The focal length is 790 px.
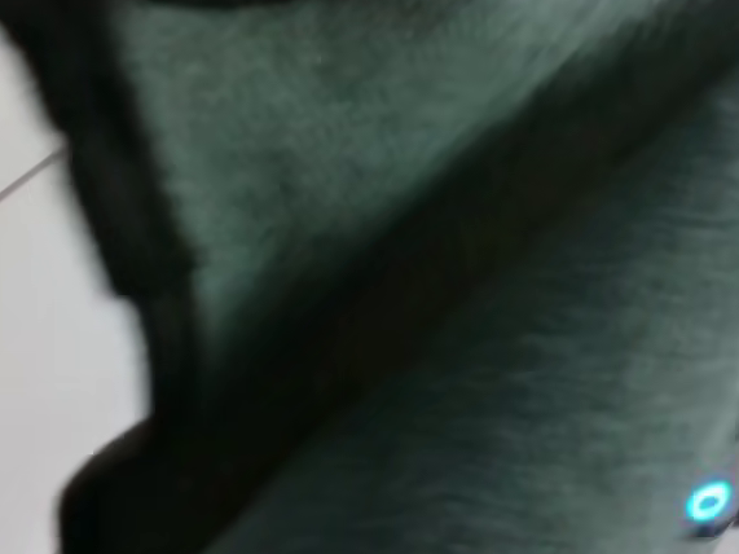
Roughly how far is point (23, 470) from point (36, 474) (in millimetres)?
16

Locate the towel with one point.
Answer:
(465,281)

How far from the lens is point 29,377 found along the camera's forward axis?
0.594 m

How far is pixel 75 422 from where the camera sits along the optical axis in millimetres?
665

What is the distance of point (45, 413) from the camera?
24.83 inches

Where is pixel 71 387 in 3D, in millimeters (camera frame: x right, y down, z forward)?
(-240, 89, 636)

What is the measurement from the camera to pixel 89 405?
66.6 cm

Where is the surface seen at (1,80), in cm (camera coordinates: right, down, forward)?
(-20.4, -10.9, 43.8)

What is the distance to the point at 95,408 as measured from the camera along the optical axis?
67.3cm

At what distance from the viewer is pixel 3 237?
0.501 metres

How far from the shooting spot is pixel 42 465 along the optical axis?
0.665 m

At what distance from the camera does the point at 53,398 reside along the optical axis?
62.7 cm
